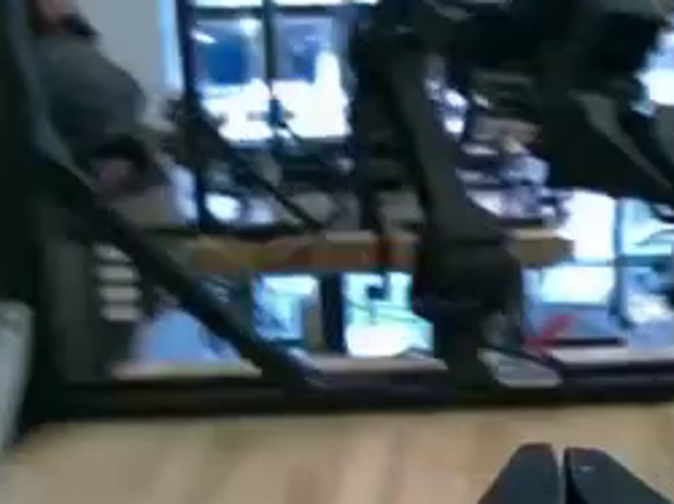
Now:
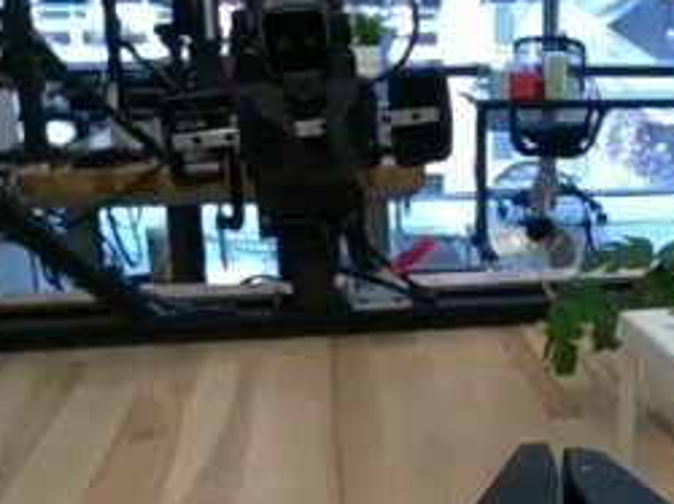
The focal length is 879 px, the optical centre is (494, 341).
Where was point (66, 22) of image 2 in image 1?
[230, 104]
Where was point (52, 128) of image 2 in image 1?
[218, 203]
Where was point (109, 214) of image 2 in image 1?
[267, 283]
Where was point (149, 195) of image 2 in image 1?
[303, 265]
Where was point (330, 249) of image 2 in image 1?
[479, 323]
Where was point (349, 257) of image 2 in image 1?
[500, 333]
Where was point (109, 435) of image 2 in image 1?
[272, 503]
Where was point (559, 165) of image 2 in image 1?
out of view
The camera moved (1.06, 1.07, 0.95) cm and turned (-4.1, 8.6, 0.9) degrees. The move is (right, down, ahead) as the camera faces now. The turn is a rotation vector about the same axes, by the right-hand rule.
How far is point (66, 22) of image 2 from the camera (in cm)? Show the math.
Same point in image 1: (230, 104)
Lens distortion: small
Without the rotation = (230, 104) rotated by (4.1, -8.6, -0.9) degrees = (65, 24)
Shift in y = 24 - 22 = 2 px, too small to triangulate
Depth by eye ≈ 355.2 cm
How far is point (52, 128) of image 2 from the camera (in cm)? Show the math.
Same point in image 1: (218, 203)
Lens distortion: small
Without the rotation = (218, 203) rotated by (4.1, -8.6, -0.9) degrees = (56, 133)
Shift in y = 133 - 128 = 5 px, too small to triangulate
Depth by eye ≈ 187.7 cm
